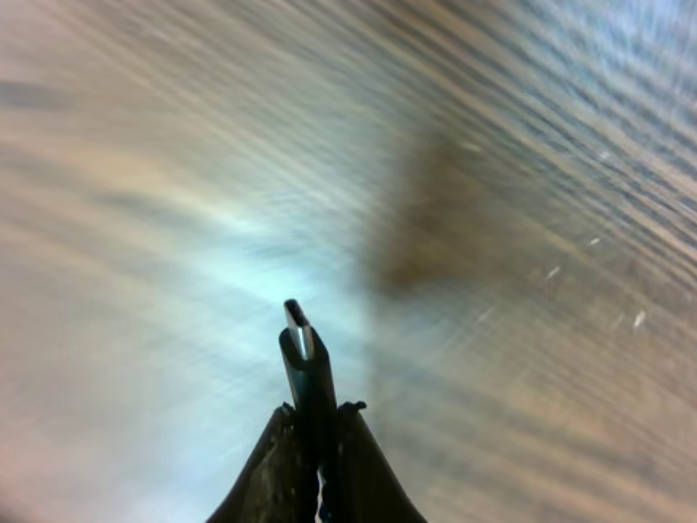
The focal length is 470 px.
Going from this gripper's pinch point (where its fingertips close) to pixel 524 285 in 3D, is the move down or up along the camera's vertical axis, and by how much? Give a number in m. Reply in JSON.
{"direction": "up", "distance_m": 0.029}

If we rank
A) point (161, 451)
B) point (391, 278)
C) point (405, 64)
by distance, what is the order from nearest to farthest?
point (405, 64), point (391, 278), point (161, 451)

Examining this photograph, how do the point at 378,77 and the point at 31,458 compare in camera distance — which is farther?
the point at 31,458

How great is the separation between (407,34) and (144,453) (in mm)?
157

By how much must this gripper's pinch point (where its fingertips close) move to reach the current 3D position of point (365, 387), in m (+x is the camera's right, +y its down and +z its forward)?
(0.008, 0.000, 0.035)

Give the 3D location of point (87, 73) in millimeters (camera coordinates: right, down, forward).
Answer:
(-61, -44, 107)

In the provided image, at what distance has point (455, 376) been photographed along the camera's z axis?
0.123 meters

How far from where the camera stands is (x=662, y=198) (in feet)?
0.311

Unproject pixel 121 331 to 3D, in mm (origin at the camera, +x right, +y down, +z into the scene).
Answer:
(-69, 21, 140)

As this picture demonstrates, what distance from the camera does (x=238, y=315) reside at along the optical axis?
128 millimetres

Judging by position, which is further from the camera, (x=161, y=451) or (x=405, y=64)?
(x=161, y=451)

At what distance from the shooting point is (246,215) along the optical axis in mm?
115

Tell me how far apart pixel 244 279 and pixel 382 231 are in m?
0.039

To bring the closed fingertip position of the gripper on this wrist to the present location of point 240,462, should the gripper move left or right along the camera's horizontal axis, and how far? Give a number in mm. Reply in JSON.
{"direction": "left", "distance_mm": 32}

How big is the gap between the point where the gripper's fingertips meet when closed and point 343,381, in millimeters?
36

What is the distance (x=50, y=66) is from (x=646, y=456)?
0.176 metres

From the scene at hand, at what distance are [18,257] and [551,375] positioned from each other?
15.2 cm

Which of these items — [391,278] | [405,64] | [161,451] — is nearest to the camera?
[405,64]

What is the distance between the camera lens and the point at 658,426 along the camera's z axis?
11.7 centimetres

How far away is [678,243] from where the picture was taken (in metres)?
0.098

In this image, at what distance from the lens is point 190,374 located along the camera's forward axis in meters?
0.141

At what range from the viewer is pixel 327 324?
12.3cm

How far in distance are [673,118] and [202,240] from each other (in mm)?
105

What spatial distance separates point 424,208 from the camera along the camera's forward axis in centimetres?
10.5

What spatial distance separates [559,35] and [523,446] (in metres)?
0.100

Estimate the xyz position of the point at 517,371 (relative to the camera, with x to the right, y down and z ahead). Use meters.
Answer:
(0.042, 0.027, 0.118)

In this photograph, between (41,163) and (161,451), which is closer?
(41,163)
